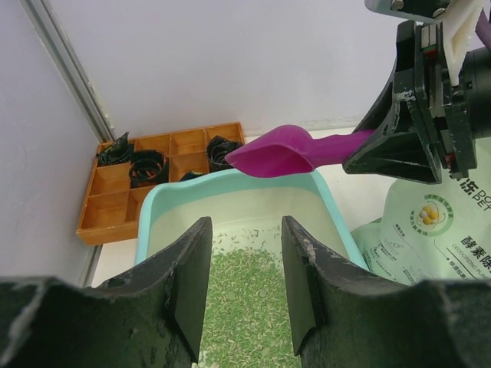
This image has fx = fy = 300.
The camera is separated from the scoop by 31.5 centimetres.
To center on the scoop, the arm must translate right.
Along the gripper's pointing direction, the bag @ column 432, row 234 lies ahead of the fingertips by 9.0 centimetres.
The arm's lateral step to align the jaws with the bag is 21.1 centimetres to the right.
